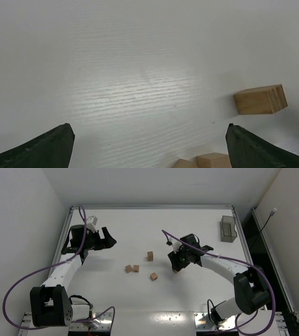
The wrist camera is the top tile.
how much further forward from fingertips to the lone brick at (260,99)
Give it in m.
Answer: 0.128 meters
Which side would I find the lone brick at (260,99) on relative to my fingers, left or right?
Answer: right
